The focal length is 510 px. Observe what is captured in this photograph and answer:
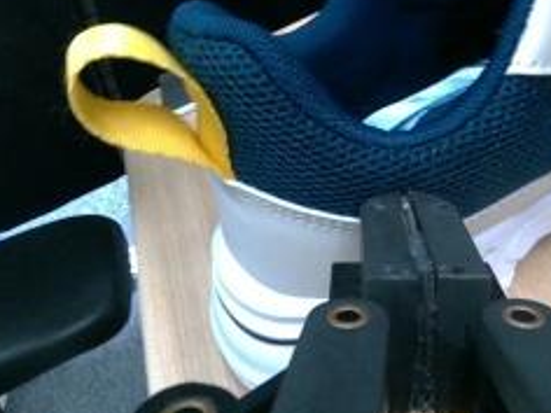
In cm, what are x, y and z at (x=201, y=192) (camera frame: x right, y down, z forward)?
(-3.2, -0.6, 24.1)

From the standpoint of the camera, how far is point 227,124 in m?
0.101

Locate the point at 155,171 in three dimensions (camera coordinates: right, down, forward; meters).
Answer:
(-0.058, -0.018, 0.267)

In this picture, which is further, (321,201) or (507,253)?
(507,253)

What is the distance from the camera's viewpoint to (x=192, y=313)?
7.67 inches

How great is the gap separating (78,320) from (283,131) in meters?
0.190

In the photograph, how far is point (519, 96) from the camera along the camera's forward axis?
115 millimetres

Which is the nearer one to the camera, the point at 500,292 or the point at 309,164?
the point at 500,292

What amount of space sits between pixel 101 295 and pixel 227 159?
0.159 meters

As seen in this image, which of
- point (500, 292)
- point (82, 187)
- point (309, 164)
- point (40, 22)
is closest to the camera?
point (500, 292)

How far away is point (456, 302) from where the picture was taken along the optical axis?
73 mm

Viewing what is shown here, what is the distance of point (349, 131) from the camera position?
3.76 inches

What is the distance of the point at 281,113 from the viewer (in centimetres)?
9.5

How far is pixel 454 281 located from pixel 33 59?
39.25 inches

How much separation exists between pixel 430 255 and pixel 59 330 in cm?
21.4

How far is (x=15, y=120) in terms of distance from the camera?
1.009 m

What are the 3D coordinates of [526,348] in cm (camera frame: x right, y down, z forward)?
(3.1, 1.8, 6.0)

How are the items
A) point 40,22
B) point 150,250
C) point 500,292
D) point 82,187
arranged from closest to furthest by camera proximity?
point 500,292
point 150,250
point 40,22
point 82,187

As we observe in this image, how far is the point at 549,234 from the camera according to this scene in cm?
15.5

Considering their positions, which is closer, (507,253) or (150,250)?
(507,253)

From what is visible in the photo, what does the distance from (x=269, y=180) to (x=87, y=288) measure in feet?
0.568

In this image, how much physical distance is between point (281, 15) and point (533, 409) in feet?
3.422

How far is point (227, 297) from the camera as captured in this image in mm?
161
